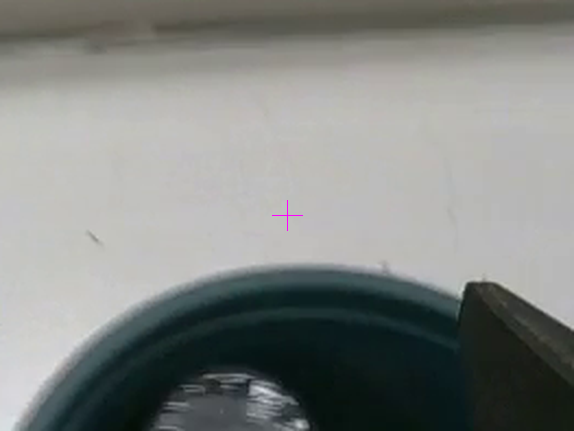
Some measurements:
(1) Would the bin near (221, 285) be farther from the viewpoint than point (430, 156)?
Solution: no
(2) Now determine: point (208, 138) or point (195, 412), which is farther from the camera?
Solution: point (208, 138)
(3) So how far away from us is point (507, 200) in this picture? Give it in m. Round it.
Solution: 0.66 m
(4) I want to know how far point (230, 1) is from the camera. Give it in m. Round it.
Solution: 0.70 m
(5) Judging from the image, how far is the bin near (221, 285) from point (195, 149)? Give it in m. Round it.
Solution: 0.34 m
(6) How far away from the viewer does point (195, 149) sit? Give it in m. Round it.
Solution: 0.63 m
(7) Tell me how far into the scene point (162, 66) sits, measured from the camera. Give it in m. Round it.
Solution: 0.66 m
